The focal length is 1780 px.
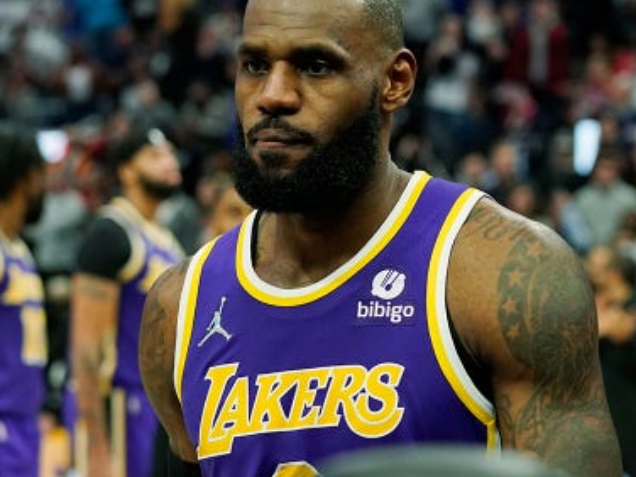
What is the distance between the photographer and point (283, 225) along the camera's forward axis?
3.88m

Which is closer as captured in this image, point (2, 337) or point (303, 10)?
point (303, 10)

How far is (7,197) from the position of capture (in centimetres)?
746

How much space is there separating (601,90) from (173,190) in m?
9.72

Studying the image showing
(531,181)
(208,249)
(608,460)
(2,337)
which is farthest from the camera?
(531,181)

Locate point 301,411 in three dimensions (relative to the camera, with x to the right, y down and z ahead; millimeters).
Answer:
(-31, 341, 3513)

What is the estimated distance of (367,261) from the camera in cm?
365

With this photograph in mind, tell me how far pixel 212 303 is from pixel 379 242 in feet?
1.27

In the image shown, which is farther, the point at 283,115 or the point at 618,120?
the point at 618,120

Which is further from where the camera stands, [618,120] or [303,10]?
[618,120]

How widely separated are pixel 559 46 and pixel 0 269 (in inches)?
465

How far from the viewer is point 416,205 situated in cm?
372

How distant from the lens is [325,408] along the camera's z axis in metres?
3.50

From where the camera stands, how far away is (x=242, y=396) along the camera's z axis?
3.60 meters

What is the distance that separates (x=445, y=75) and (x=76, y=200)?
13.8 ft

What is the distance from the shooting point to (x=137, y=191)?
7.78m

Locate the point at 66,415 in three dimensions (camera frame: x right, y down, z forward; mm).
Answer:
(-1276, 899, 9155)

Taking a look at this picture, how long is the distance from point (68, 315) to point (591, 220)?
198 inches

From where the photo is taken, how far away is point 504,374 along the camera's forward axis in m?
3.42

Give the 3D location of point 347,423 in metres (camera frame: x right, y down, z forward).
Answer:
(0.06, 0.36, 3.46)

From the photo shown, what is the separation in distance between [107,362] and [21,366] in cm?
38

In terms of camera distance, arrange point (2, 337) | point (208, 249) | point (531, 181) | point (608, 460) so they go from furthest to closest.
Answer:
point (531, 181), point (2, 337), point (208, 249), point (608, 460)

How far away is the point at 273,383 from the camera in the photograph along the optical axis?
3.58 metres
